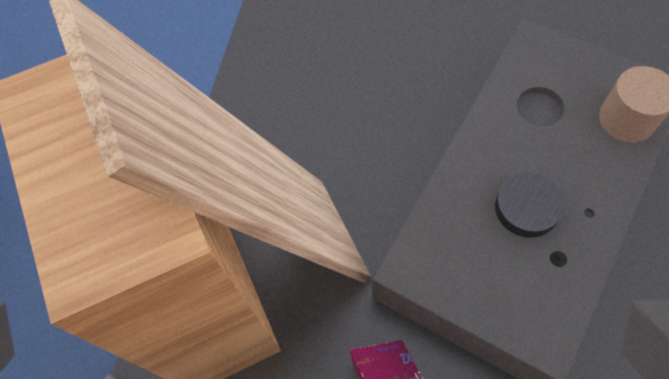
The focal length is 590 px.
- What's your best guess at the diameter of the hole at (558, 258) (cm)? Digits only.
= 0.8
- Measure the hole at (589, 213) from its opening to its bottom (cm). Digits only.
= 0.3
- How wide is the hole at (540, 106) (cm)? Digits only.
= 2.6
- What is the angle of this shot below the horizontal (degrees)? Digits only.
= 64
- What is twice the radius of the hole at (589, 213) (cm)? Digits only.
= 0.5
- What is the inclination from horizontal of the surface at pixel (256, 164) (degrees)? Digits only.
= 70
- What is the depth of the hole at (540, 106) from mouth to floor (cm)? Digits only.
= 0.6
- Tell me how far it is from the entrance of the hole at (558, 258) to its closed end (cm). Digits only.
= 1.0
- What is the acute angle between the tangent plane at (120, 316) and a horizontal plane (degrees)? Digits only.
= 90
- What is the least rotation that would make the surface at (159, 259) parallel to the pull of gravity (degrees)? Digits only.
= 90
